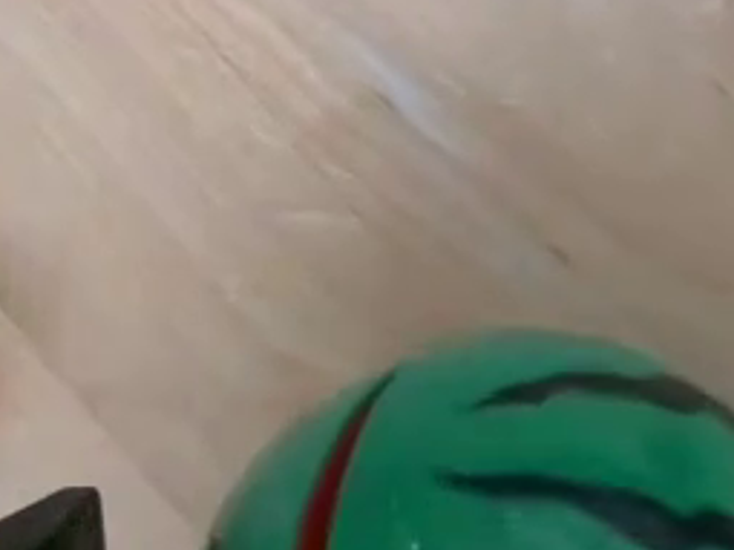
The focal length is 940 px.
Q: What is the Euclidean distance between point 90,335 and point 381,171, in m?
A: approx 0.046 m
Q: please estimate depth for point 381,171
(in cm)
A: Point 381,171 sits about 11.5 cm away.
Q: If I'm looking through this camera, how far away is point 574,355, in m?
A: 0.083 m.
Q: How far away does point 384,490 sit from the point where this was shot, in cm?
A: Somewhere near 7.2 cm.
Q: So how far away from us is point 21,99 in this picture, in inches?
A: About 4.8 in.
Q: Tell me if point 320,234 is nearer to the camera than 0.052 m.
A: nope
